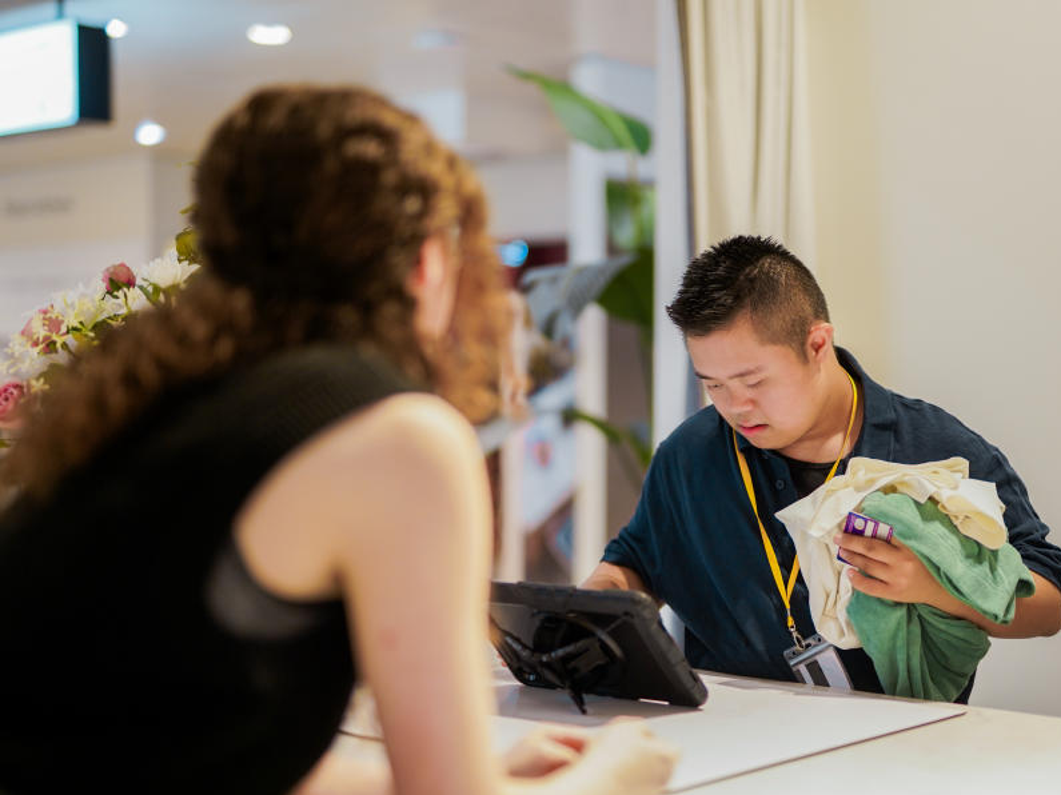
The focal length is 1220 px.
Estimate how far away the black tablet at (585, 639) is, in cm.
170.9
